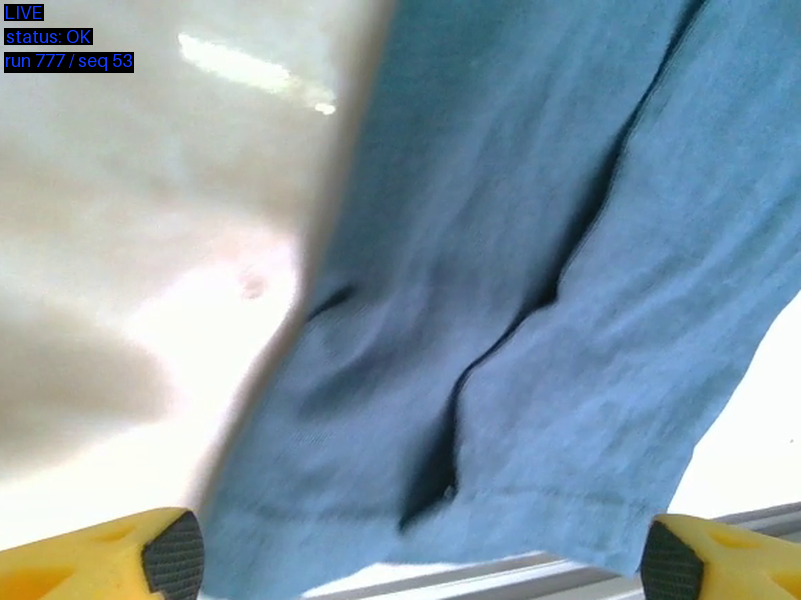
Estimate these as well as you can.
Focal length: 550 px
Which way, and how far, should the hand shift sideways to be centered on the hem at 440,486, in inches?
0.2in to the right
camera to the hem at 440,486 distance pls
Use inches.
5.8in
